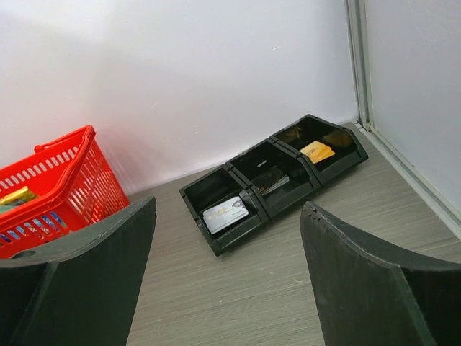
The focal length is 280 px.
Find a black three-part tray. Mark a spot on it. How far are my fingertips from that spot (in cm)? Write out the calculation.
Where the fingertips would meet: pixel (226, 206), depth: about 14.9 cm
Black three-part tray: pixel (276, 158), depth: about 64.4 cm
Forward = object depth - fingertip depth = 64.4 - 14.9 = 49.5 cm
Right of the fingertips: about 10.5 cm
Down from the fingertips: about -5.1 cm
Distance = sqrt(forward^2 + right^2 + down^2) = sqrt(49.5^2 + 10.5^2 + (-5.1)^2) = 50.9 cm
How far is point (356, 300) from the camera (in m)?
0.08
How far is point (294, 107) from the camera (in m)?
0.75
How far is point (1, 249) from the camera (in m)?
0.47
